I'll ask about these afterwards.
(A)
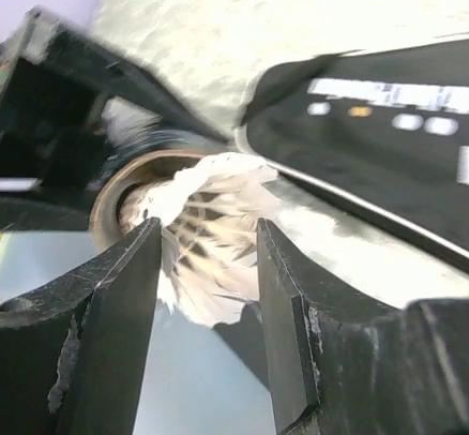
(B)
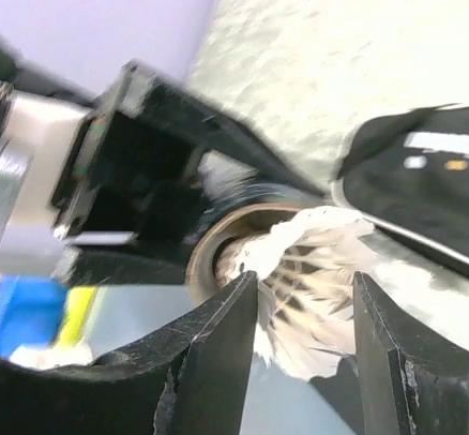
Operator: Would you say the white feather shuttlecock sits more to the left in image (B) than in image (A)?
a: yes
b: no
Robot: b
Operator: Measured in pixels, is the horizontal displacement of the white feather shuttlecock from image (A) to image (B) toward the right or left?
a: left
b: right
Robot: b
